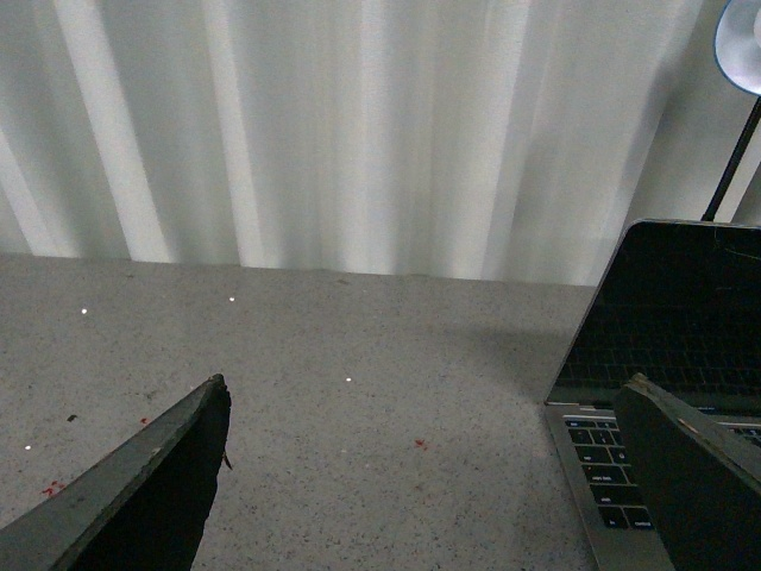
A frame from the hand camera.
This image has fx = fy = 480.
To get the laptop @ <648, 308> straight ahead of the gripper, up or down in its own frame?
Shift down.
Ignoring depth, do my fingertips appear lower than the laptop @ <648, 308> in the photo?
Yes.
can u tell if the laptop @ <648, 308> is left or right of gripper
Right, as far as I can tell.
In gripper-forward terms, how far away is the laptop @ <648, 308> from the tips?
21.6 cm ahead.
